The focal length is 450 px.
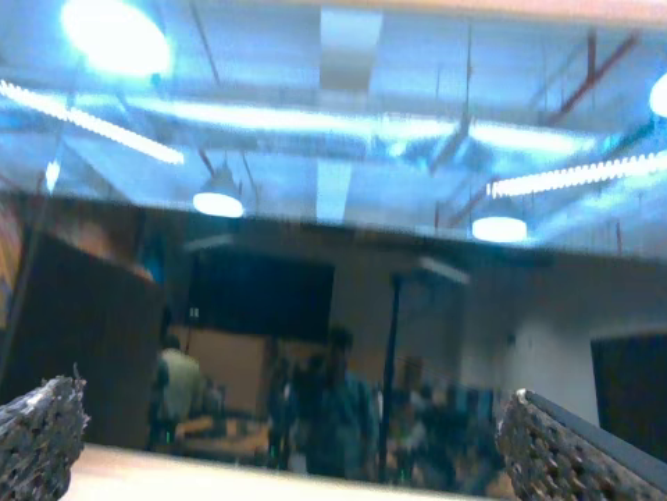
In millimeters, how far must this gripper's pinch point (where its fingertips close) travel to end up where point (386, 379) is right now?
863

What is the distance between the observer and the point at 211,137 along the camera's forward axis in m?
1.064

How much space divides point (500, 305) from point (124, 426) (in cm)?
79.4

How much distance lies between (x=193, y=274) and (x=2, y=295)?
378 millimetres

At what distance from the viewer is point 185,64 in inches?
38.24

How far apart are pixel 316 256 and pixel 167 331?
1.226 ft

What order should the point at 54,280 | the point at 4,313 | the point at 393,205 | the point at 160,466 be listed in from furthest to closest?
the point at 393,205 → the point at 54,280 → the point at 4,313 → the point at 160,466

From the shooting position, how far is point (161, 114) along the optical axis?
1047 mm

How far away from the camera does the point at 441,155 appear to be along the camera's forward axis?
1.028 meters

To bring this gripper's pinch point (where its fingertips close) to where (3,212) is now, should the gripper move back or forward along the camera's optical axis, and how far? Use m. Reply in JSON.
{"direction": "forward", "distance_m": 0.677}

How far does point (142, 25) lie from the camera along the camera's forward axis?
921mm

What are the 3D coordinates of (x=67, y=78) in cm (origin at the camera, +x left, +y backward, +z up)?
(64.6, -104.6, 41.7)

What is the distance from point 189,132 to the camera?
42.04 inches

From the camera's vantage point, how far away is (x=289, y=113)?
1006mm

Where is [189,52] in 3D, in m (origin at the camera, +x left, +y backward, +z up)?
(0.310, -0.948, 0.426)

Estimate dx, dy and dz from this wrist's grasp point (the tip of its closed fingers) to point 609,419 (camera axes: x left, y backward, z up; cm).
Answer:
(-48.8, -72.1, -26.1)

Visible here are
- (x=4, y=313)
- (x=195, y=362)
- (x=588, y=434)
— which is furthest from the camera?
(x=195, y=362)

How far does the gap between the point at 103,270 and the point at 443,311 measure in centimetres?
74.7

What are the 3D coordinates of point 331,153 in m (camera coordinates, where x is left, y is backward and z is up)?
(0.006, -1.048, 0.223)

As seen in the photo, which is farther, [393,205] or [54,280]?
[393,205]

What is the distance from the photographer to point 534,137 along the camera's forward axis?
96.4 centimetres

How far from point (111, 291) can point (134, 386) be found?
21.7 centimetres

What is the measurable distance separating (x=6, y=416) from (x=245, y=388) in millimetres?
916

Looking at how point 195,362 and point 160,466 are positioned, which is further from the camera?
point 195,362

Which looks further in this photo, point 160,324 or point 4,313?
point 160,324

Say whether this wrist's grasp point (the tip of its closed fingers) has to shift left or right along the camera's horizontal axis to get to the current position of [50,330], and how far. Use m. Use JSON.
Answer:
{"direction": "left", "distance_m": 0.545}

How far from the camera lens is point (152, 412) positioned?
942mm
